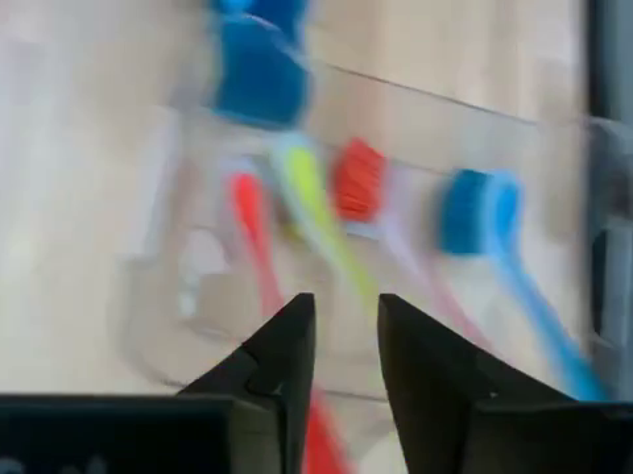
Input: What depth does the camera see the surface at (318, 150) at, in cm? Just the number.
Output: 30.7
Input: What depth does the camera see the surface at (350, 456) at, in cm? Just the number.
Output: 28.8
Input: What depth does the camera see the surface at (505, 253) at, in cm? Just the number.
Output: 33.3
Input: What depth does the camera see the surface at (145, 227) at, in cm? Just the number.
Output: 27.3
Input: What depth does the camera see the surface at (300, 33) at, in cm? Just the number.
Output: 31.3
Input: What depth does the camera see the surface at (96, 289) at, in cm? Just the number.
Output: 26.2
